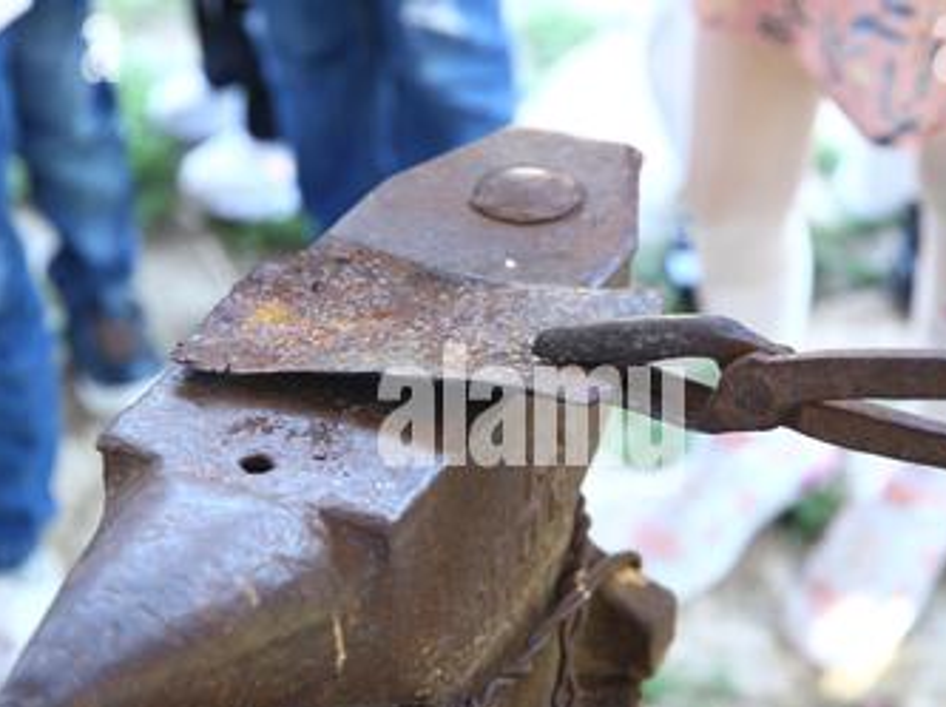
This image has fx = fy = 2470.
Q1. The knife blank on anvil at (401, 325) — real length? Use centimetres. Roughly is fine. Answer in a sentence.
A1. The real-world length of the knife blank on anvil at (401, 325) comes to approximately 18 cm.

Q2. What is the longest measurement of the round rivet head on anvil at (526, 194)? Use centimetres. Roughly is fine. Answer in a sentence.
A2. The real-world length of the round rivet head on anvil at (526, 194) comes to approximately 5 cm.

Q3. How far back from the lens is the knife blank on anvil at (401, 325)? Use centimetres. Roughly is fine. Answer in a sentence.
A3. Along the camera's viewing axis, the knife blank on anvil at (401, 325) is 98 cm out.

